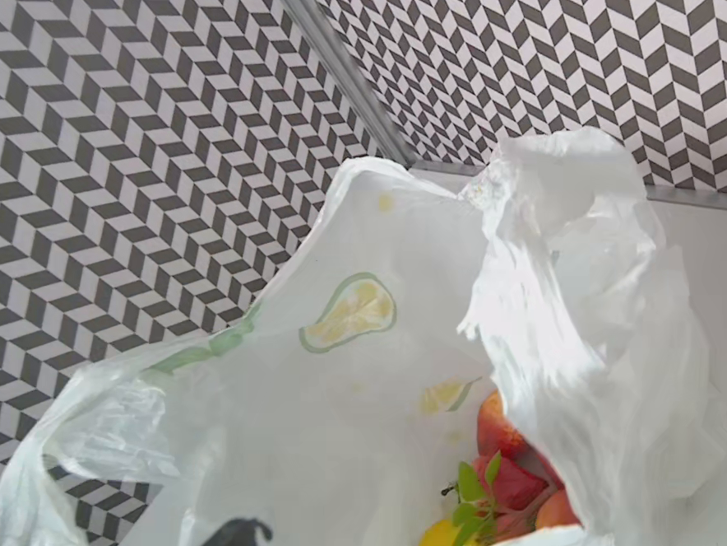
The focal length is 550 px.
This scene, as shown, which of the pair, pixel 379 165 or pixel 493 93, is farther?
pixel 493 93

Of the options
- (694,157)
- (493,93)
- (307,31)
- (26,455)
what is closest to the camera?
(26,455)

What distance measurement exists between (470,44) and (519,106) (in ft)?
0.296

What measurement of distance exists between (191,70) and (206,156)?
104 mm

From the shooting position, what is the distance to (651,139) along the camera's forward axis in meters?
0.526

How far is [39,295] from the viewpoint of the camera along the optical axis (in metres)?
0.703

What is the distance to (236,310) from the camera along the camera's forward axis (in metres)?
0.856

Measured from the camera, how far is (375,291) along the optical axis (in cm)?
37.2

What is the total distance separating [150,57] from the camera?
0.715 meters

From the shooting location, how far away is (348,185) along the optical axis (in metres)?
0.344

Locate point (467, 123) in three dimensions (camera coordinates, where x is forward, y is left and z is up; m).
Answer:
(0.725, -0.146, 0.190)

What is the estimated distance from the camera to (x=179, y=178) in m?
0.765

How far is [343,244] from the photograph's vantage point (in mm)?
355

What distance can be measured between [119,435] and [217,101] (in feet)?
1.839

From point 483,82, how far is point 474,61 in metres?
0.029

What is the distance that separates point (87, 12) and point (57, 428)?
0.538 meters

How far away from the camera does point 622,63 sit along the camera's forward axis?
0.487 meters

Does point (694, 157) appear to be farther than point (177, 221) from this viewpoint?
No

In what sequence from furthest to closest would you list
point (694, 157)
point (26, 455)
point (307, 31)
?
point (307, 31) → point (694, 157) → point (26, 455)

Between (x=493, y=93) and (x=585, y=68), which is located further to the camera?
(x=493, y=93)

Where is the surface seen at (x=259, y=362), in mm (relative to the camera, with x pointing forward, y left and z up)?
(344, 56, -48)

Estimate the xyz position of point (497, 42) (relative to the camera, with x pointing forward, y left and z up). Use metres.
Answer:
(0.576, -0.151, 0.239)

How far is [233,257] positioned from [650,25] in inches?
24.10
